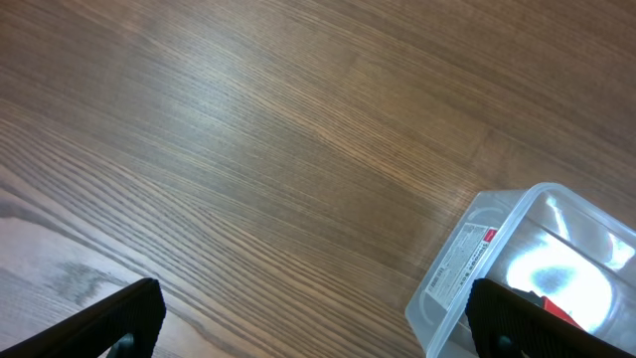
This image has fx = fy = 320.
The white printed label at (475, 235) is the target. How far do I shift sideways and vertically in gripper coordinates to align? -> right: 144 mm / down: 102 mm
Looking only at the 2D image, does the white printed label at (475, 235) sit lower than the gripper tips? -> no
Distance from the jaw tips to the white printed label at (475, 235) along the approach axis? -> 171 mm
